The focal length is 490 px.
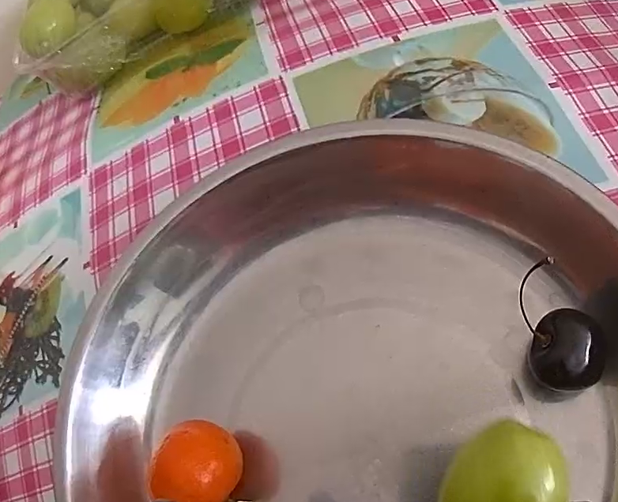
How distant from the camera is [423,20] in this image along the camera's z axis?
24.5 cm

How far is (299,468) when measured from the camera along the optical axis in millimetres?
163

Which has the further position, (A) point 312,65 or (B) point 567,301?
(A) point 312,65

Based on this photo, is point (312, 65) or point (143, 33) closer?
point (312, 65)

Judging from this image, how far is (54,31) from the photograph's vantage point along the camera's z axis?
0.891ft

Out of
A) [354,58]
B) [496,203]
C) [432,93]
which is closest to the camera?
[496,203]

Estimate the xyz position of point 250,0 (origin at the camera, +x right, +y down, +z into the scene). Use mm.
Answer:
(-43, -173, 298)

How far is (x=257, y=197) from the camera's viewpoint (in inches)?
7.61

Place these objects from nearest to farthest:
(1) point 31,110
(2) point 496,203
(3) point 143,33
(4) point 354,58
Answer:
(2) point 496,203, (4) point 354,58, (3) point 143,33, (1) point 31,110

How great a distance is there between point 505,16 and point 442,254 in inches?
6.17

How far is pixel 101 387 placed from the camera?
6.96 inches

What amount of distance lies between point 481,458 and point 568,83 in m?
0.185

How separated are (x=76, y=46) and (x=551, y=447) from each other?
325 mm

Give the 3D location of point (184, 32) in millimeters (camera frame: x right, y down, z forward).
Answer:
(-87, -154, 304)

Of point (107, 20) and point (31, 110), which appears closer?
point (107, 20)

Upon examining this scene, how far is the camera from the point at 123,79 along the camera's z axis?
307 mm

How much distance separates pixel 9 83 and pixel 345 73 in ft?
1.137

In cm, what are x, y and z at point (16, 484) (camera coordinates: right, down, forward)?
(-15.8, 10.9, 20.0)

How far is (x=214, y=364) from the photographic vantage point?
19.0 cm

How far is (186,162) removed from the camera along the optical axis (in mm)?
245

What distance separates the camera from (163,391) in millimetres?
189

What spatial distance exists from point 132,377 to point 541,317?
16.1 centimetres

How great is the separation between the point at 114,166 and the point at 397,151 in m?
0.167
